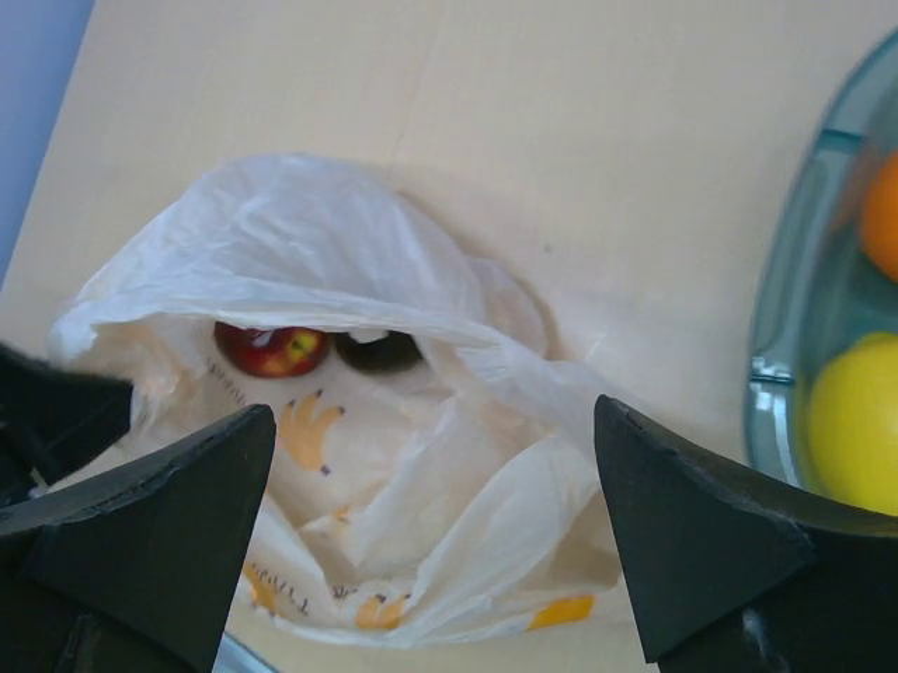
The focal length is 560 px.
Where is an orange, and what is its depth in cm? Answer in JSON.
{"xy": [880, 202], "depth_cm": 22.2}
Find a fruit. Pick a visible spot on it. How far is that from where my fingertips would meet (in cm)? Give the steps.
Where the fingertips would meet: pixel (423, 411), depth ≈ 14.9 cm
Fruit: pixel (288, 351), depth ≈ 39.9 cm
Forward = object depth - fingertip depth = 39.9 - 14.9 = 25.0 cm
Right of the fingertips ≈ -10.5 cm
Down from the fingertips ≈ -1.1 cm
Straight-line distance = √(forward² + right² + down²) = √(25.0² + (-10.5)² + (-1.1)²) = 27.1 cm
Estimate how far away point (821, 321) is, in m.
0.264
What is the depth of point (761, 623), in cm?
6.8
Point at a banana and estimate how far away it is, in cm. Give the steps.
Location: (300, 431)
Edges: (300, 464), (317, 392)
Apparent size = √((317 - 300)² + (464 - 392)²) = 74 px
Actual size ≈ 5.4 cm
Distance = focal length · actual size / apparent size = 560 · 5.4 / 74 = 40.9 cm
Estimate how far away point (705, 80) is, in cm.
32.4
